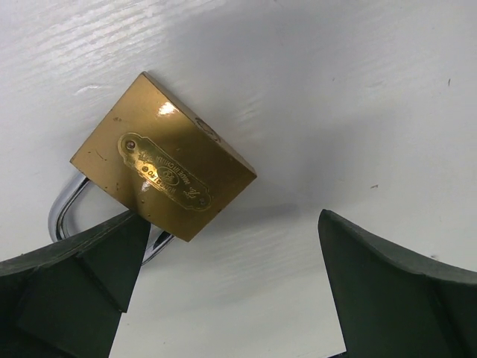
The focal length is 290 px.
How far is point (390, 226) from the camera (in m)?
0.180
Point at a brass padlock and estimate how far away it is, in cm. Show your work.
Location: (151, 154)
Endpoints: (106, 116), (220, 211)
Apparent span = √((220 - 106)² + (211 - 116)²) = 148 px
Real span ≈ 6.4 cm
Depth = focal length × real span / apparent span = 290 × 6.4 / 148 = 12.5 cm
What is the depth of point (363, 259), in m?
0.095
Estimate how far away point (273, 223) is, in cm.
16.7
